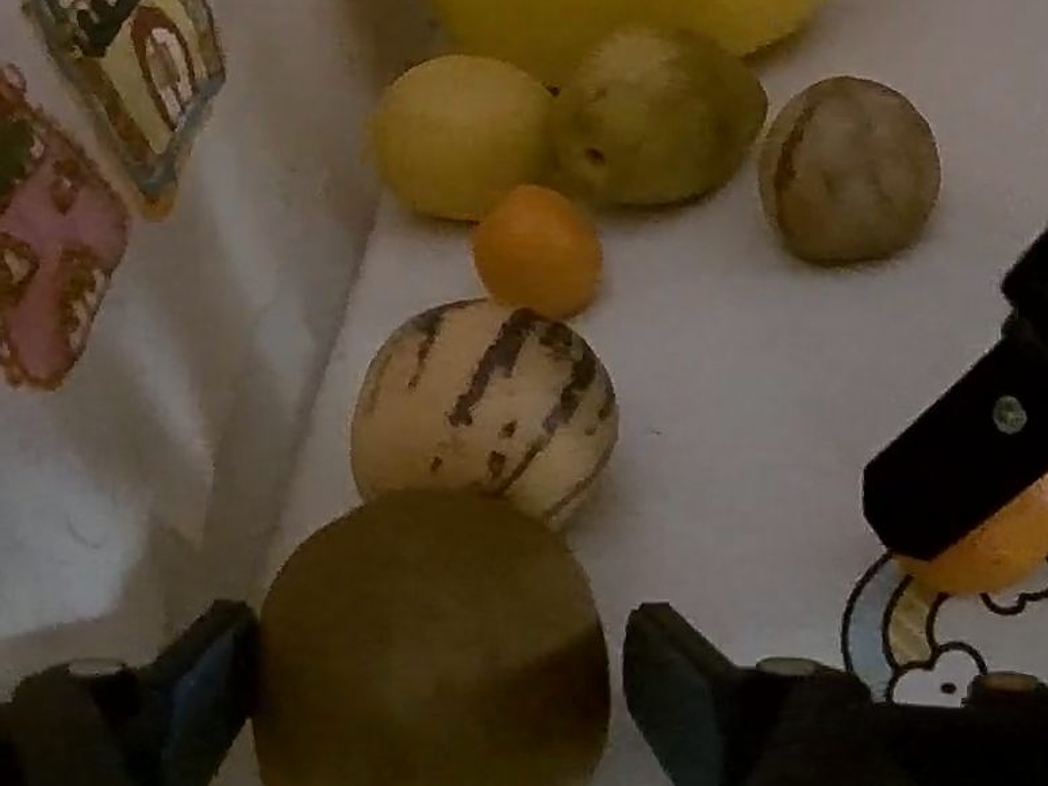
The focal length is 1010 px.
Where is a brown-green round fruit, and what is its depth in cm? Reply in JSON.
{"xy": [433, 687], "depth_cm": 12.8}
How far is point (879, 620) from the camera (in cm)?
16.1
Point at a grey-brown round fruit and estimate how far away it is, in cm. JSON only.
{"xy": [845, 169], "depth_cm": 22.7}
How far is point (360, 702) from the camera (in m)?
0.128
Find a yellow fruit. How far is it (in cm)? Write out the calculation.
Pixel: (460, 135)
Edges: (461, 54), (461, 223)
Size in pixels = 223 − 54 = 169 px
Real size ≈ 5.4 cm
Depth = focal length × real size ÷ size in pixels = 1010 × 5.4 ÷ 169 = 32.3 cm
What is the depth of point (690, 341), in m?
0.242
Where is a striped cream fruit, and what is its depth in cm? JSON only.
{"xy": [483, 417], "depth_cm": 17.8}
